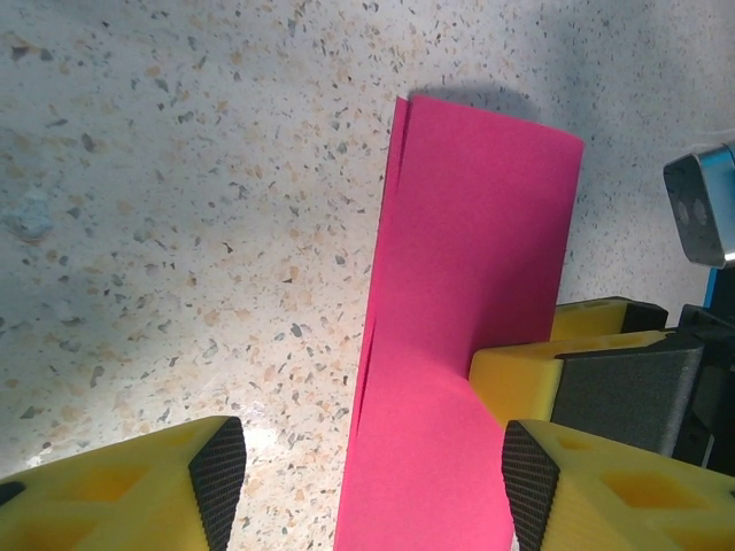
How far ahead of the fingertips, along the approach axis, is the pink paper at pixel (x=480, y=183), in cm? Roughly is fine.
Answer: 10 cm
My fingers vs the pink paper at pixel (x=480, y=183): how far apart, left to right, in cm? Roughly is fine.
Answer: right: 4 cm
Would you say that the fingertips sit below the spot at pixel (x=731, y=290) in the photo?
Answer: yes
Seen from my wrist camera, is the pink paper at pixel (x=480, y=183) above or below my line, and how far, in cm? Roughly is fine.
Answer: up: 3 cm
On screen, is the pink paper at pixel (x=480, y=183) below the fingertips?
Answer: no
